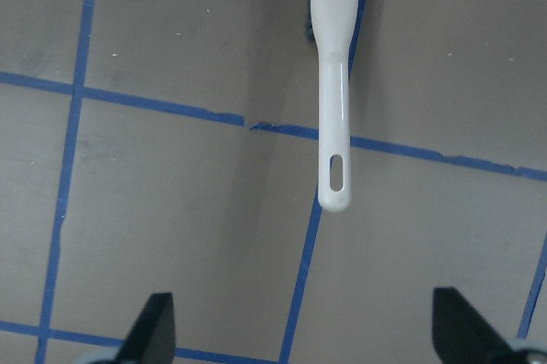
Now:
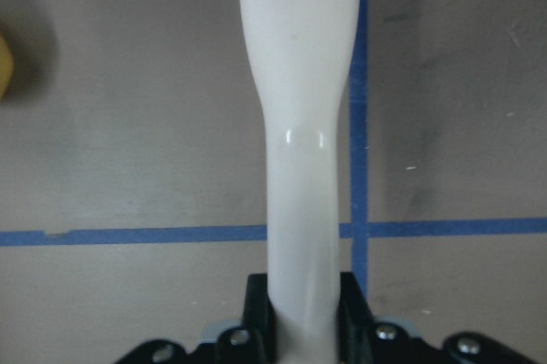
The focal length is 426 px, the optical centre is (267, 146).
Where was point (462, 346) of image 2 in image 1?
on the gripper
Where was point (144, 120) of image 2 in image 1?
out of view
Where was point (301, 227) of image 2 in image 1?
out of view
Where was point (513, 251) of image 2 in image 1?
[174, 127]
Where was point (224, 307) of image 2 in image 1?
out of view
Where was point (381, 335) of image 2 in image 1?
on the gripper
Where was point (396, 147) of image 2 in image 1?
[107, 40]
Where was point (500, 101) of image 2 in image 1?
[172, 24]
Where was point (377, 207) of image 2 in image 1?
[91, 77]
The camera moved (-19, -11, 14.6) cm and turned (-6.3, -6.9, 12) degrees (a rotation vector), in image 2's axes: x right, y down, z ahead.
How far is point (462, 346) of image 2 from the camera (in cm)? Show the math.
Same point in image 1: it moves with the camera, so can't triangulate
Estimated depth ≈ 10.4 cm
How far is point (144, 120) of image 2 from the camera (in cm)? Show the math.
Same point in image 1: out of view, so can't triangulate
Estimated depth ≈ 23.8 cm
